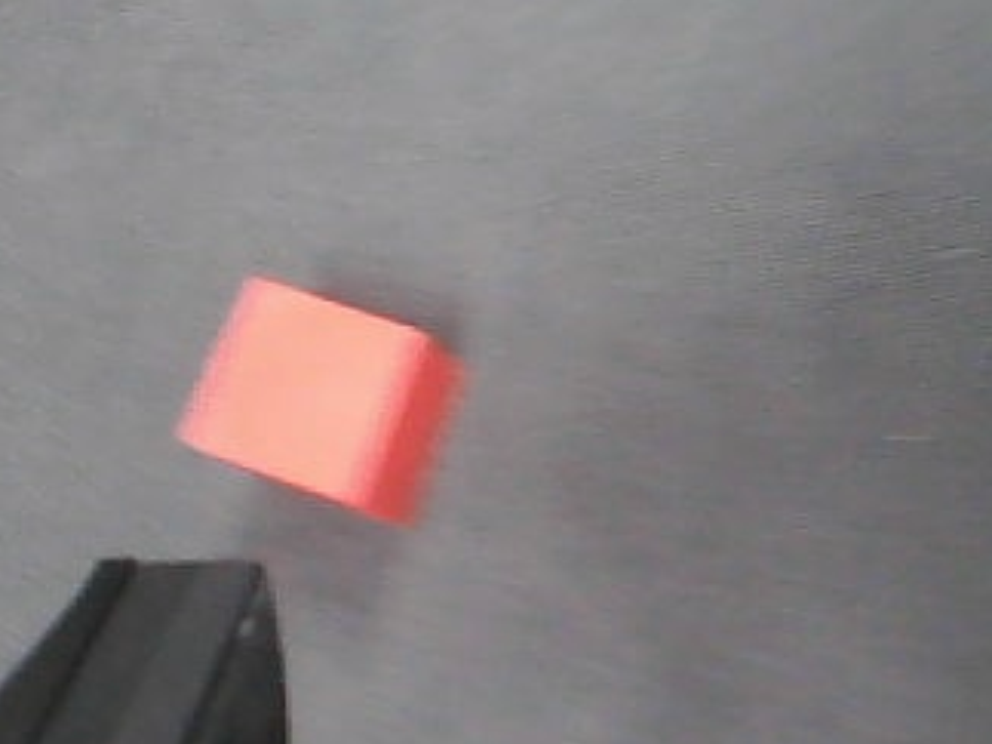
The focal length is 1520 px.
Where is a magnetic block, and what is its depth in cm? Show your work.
Location: (324, 395)
Edge pixels: (212, 355), (440, 438)
Size in the image = √((440 - 212)² + (438 - 355)²) = 243 px
True size ≈ 4.8 cm
Depth = focal length · true size / size in the image = 1520 · 4.8 / 243 = 30.0 cm
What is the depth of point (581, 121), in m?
0.336
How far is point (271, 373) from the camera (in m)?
0.289
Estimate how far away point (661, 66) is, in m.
0.339
